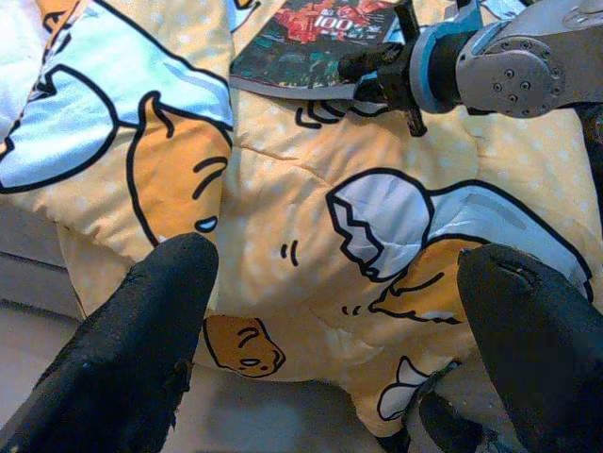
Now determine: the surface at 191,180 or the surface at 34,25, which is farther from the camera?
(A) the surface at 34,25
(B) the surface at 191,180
(A) the surface at 34,25

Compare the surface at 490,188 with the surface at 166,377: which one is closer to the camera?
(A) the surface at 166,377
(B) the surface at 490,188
(A) the surface at 166,377

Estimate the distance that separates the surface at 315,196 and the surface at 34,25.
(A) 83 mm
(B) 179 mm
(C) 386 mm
(C) 386 mm

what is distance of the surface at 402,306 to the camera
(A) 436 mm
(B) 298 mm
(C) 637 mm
(A) 436 mm

